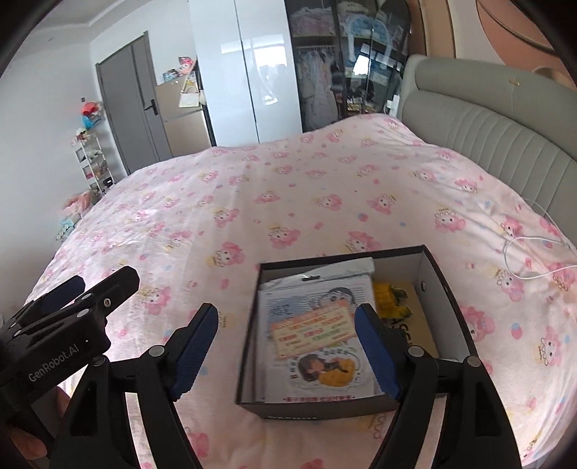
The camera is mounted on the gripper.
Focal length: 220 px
<question>Range to the point at (111, 261)? (Unit: centimetres) Digits only.</question>
<answer>55.6</answer>
<question>Is a pink patterned bedspread visible?</question>
<answer>Yes</answer>
<question>Point to a grey door. (Use "missing" if it's out of view.)</question>
<answer>(126, 104)</answer>
<question>Give the depth of the point at (189, 80) relative to the camera. (Unit: centimetres) Digits only.</question>
<answer>142.6</answer>
